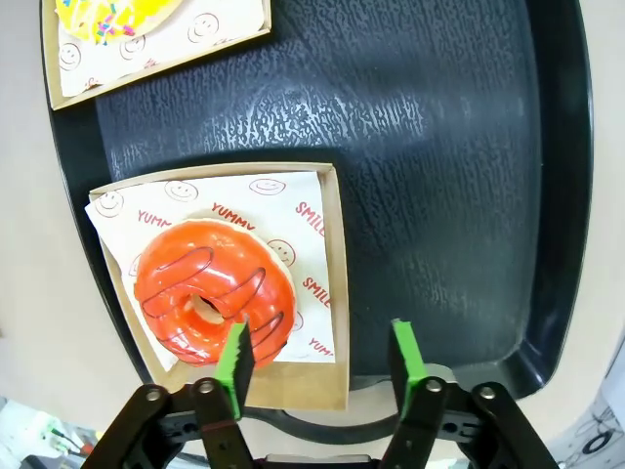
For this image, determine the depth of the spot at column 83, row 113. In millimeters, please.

Close to 172 millimeters.

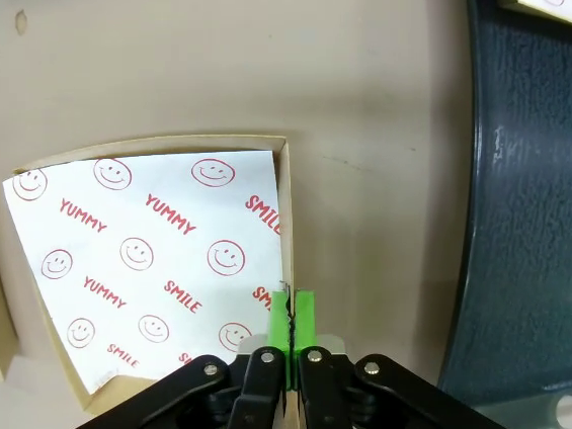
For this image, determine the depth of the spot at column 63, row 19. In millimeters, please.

Close to 148 millimeters.

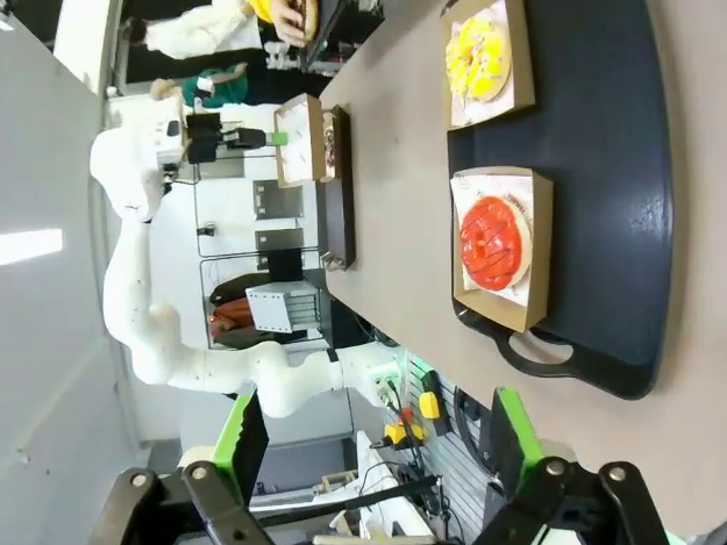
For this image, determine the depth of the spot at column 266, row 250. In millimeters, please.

Close to 4323 millimeters.

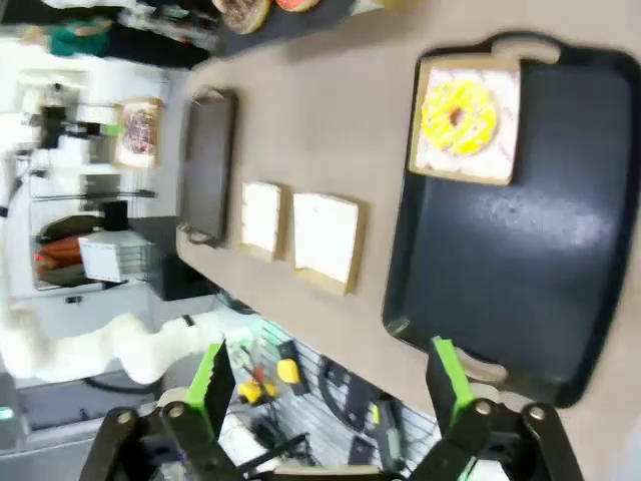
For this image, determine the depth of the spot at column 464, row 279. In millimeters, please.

Close to 422 millimeters.

